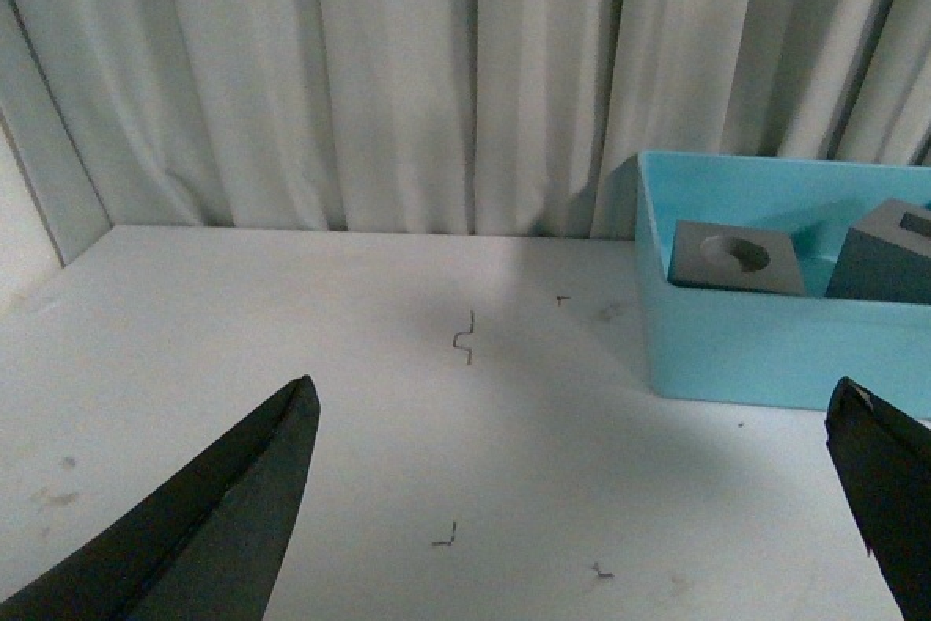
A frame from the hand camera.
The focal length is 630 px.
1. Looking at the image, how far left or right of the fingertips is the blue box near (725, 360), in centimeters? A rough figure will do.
15 to the right
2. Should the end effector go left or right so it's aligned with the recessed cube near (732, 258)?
right
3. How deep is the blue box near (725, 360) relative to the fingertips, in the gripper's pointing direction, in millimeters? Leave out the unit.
264
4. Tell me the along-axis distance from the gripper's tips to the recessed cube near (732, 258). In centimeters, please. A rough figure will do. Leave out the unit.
34
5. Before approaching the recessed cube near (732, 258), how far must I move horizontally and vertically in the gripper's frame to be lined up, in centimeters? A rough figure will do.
17 to the right, then 18 down
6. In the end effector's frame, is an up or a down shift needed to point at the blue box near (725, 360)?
down
